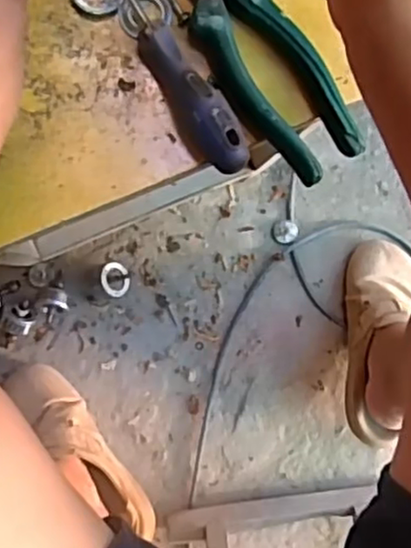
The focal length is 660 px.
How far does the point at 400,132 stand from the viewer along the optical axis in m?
0.26

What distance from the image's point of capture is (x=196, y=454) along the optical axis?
810 mm

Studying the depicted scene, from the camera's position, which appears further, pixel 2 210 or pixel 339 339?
pixel 339 339

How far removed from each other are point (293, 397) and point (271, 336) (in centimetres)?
7.9

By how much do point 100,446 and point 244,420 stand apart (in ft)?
0.59

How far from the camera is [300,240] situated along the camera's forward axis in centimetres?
84.2

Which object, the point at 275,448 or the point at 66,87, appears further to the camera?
the point at 275,448

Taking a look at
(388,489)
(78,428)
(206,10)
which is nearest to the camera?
(206,10)

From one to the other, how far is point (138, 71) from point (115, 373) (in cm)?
49.0

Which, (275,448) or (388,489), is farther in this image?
(275,448)

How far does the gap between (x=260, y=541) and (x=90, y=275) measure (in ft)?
1.26

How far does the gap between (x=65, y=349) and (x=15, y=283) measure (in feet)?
0.33

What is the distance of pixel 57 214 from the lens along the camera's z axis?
39.1 centimetres

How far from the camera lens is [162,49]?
378 mm

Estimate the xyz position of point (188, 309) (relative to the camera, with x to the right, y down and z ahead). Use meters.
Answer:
(-0.021, 0.043, 0.819)

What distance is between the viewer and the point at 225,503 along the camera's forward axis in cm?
81.6

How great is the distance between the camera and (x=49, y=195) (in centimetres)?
38.9

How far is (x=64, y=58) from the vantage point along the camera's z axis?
1.284ft

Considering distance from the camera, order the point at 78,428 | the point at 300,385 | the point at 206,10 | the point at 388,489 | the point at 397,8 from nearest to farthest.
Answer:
the point at 397,8, the point at 206,10, the point at 388,489, the point at 78,428, the point at 300,385

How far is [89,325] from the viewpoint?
815mm

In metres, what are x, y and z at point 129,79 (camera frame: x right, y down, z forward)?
(-0.047, -0.119, 0.397)

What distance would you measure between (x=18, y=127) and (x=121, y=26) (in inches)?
3.49

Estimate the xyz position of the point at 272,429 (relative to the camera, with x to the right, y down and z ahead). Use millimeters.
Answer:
(83, 190, 824)
